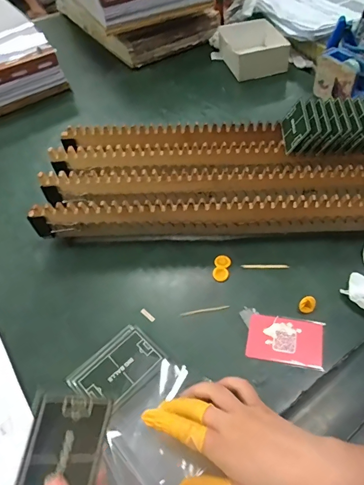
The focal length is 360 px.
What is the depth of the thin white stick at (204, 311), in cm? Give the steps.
Edge pixels: (180, 315), (229, 306)
Actual size: about 6.3 cm
Size in pixels = sqrt((229 - 180)^2 + (315 - 306)^2) = 50 px
Depth = focal length * actual size / size in pixels = 360 * 6.3 / 50 = 45.4 cm
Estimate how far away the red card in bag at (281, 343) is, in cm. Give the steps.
Edge pixels: (239, 313), (323, 329)
Actual size: about 10.1 cm
Size in pixels = sqrt((323 - 239)^2 + (329 - 313)^2) = 86 px
Depth = focal length * actual size / size in pixels = 360 * 10.1 / 86 = 42.3 cm
